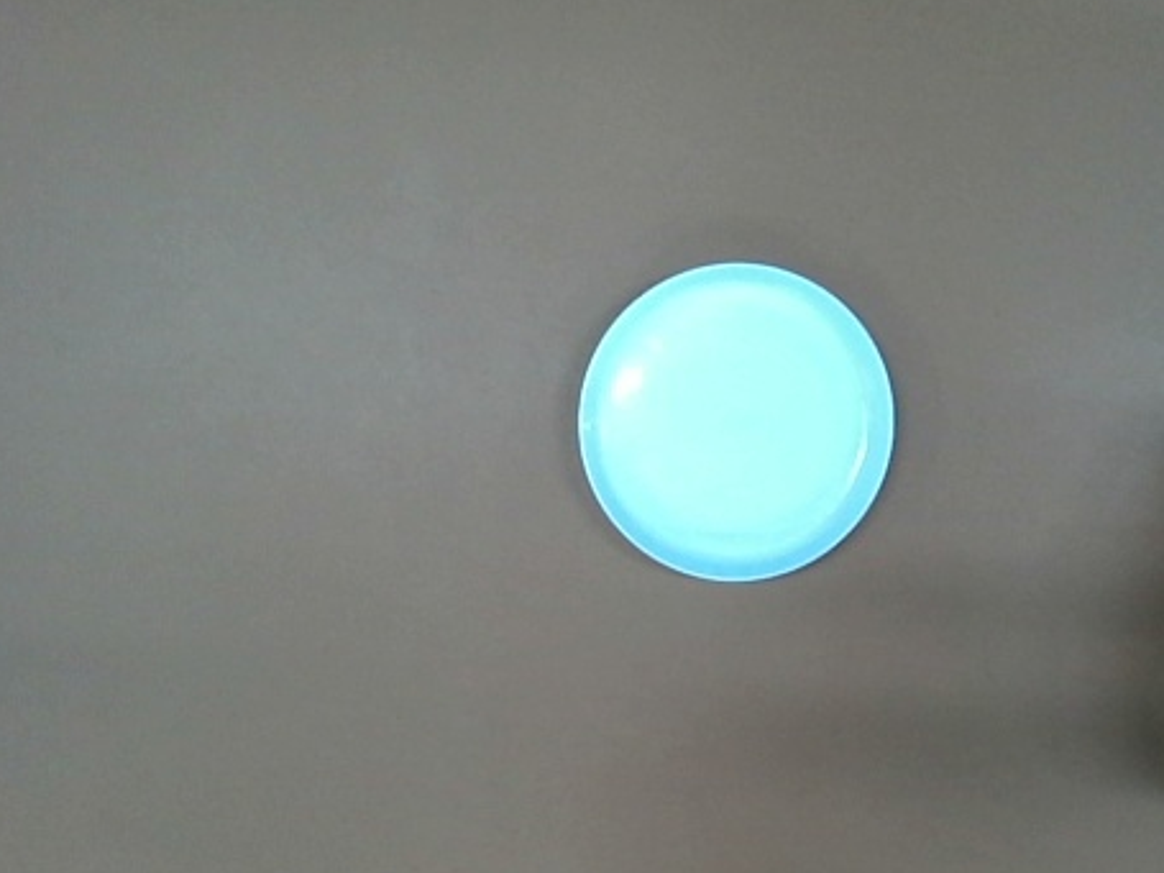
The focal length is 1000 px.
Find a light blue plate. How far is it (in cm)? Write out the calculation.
Pixel: (735, 421)
Edges: (624, 309), (848, 534)
Apparent size = sqrt((848 - 624)^2 + (534 - 309)^2) = 317 px
Real size ≈ 18.7 cm
Depth = focal length * real size / apparent size = 1000 * 18.7 / 317 = 59.0 cm
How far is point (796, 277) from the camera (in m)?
0.572
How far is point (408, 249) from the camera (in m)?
0.589
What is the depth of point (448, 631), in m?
0.621
